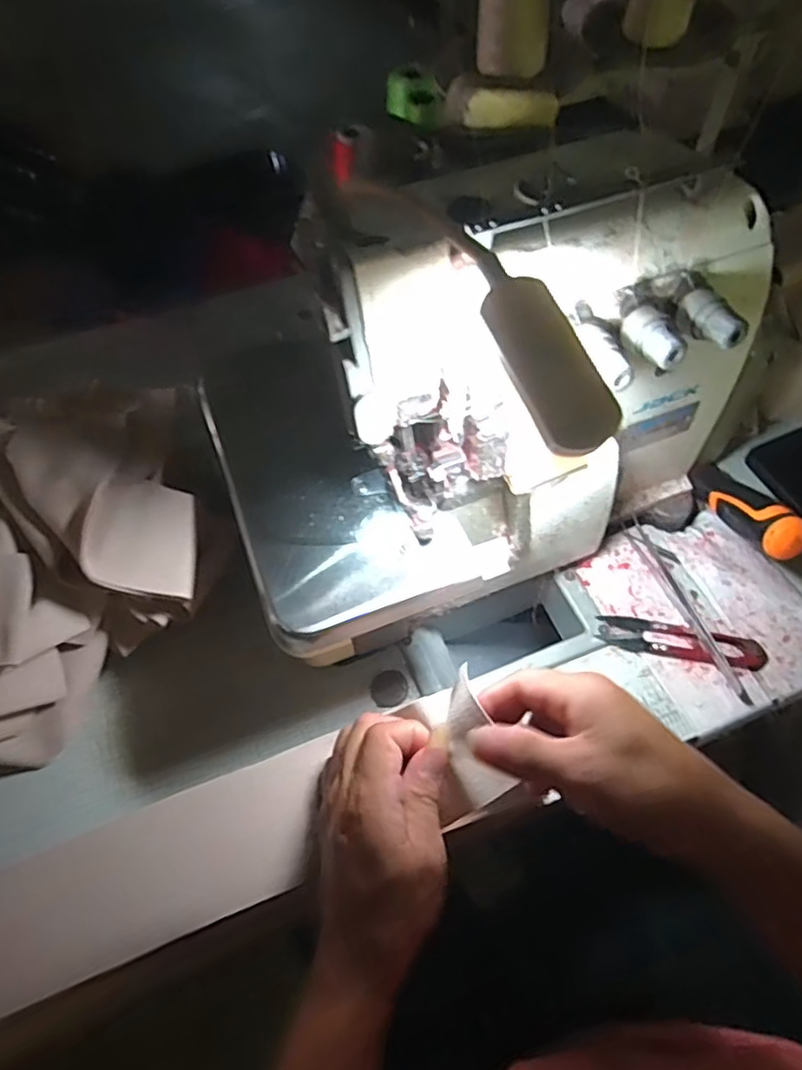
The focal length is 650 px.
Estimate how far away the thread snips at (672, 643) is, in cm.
43.1
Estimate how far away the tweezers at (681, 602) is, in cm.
44.3
